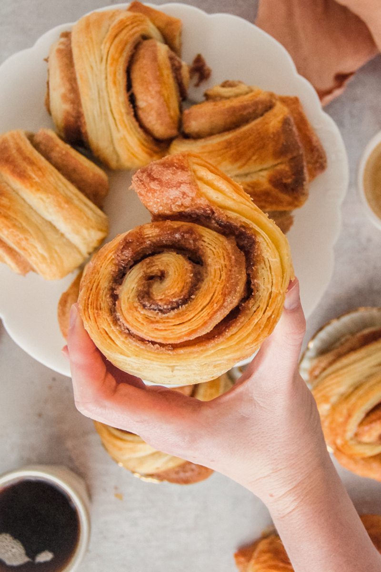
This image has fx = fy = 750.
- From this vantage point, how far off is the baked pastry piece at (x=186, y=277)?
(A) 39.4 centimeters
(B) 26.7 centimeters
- A
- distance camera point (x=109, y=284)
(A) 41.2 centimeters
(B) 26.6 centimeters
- A
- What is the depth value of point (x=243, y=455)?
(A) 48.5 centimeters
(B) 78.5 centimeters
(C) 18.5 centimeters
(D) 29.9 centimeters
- A
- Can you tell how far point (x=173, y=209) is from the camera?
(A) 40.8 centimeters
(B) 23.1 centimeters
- A
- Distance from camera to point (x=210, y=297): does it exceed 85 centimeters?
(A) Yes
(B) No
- B
